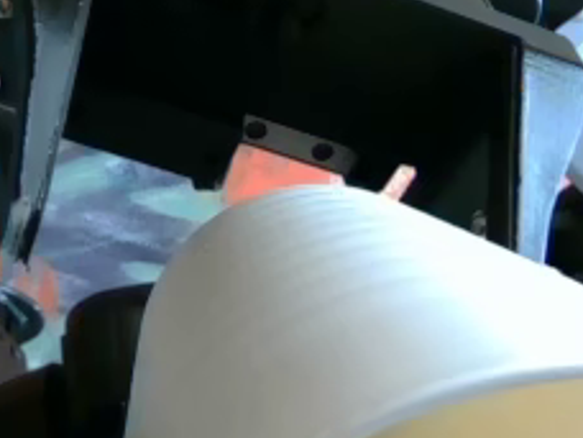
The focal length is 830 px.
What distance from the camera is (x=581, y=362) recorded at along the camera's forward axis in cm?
6.9

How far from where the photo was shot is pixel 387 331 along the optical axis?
7.7cm

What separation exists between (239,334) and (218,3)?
131 millimetres

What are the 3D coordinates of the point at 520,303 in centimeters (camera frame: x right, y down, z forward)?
(2.0, 0.8, 8.1)

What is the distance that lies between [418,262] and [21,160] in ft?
0.26

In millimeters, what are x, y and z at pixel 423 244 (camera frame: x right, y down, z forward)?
(14, 3, 98)

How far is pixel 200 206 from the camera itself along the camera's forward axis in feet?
3.56

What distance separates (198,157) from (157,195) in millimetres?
852

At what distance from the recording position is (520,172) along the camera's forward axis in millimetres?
186

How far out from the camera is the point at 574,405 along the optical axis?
117 mm

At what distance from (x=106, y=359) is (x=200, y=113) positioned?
0.24 metres

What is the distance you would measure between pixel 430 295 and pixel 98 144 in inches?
5.72

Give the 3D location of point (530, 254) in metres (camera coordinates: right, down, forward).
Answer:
(0.046, 0.007, 0.179)

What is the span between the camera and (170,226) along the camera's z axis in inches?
42.90

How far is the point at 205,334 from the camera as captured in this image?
9.3 cm

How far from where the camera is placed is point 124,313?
442mm

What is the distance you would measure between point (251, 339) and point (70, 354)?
14.46 inches

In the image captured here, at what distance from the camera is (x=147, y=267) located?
43.81 inches
